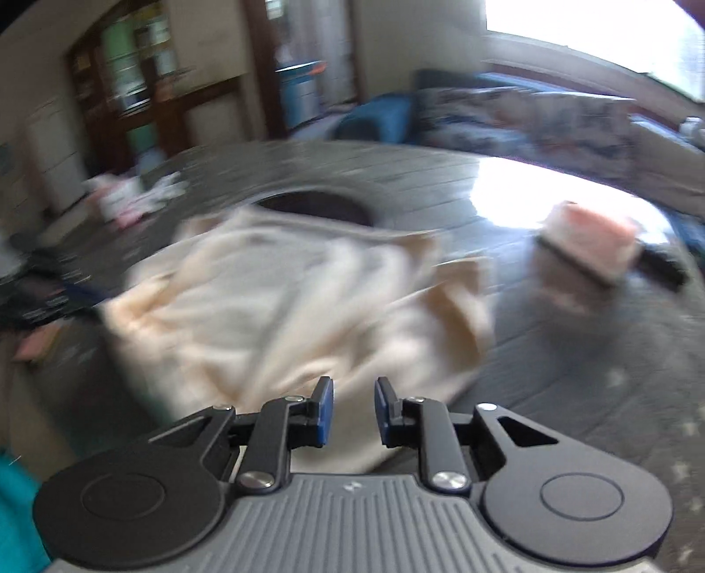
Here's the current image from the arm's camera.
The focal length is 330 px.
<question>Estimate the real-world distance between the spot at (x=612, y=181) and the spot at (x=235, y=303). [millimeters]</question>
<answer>1889 mm or so.</answer>
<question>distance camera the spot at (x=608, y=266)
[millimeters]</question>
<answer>Its depth is about 311 mm.</answer>
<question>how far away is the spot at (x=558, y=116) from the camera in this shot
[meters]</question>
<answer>1.261 m or so.</answer>
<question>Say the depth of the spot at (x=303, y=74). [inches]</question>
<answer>Its depth is about 106.3 in.</answer>
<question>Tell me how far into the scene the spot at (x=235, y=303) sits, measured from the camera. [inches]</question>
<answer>The depth is 12.4 in.</answer>
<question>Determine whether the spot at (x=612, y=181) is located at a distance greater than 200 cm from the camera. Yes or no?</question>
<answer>no</answer>
